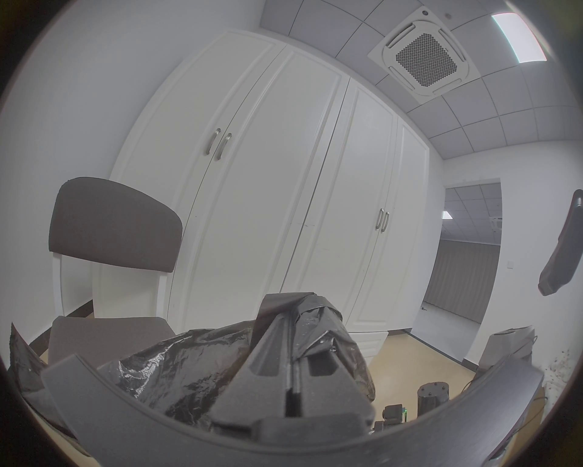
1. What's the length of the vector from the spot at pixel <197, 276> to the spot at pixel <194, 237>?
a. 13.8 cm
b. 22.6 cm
a.
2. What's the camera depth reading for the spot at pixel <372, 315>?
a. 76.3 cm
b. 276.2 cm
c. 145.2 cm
a.
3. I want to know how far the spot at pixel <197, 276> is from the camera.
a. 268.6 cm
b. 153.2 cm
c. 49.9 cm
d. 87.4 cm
c.
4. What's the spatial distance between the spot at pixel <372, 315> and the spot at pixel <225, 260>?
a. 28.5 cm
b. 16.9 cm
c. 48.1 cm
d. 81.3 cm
d.
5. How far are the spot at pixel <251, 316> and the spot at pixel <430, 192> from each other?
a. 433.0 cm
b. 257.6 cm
b.
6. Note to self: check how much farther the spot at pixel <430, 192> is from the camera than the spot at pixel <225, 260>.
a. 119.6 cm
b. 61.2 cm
a.
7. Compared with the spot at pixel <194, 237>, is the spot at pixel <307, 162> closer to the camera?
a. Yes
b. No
b.
